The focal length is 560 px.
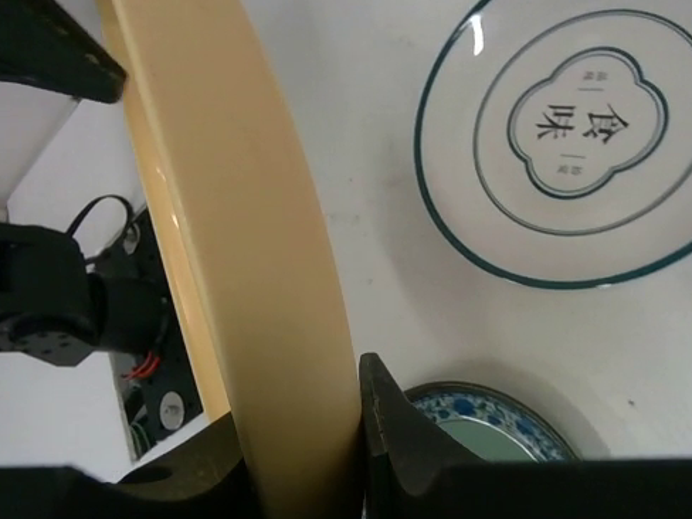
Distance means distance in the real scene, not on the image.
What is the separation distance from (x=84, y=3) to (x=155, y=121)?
1.924 feet

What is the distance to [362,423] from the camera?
9.8 cm

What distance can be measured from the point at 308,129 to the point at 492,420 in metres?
0.241

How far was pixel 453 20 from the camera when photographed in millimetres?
349

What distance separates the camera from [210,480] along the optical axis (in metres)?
0.068

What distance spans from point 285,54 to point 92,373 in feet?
1.134

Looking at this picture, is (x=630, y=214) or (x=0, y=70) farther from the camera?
(x=630, y=214)

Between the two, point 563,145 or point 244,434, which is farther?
point 563,145

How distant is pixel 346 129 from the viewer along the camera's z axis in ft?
1.271

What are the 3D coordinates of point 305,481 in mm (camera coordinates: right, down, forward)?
(-6, 33, 81)

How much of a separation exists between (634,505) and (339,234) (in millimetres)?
348

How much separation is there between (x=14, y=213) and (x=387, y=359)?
1.904 feet

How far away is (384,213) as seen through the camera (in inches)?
14.01

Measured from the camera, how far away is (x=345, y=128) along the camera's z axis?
0.389 meters

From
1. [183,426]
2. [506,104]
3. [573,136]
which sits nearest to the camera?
[573,136]

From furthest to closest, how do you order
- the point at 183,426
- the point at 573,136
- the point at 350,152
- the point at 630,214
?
the point at 183,426 > the point at 350,152 > the point at 573,136 > the point at 630,214

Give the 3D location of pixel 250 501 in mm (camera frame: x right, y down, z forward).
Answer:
(-11, 28, 64)

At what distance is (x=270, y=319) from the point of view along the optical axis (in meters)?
0.077

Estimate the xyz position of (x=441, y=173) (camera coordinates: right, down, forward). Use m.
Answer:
(0.055, -0.049, 0.325)

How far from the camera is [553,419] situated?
27.1 centimetres

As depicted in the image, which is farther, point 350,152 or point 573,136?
point 350,152

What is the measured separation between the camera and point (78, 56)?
0.153 meters

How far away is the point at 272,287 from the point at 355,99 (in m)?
0.329
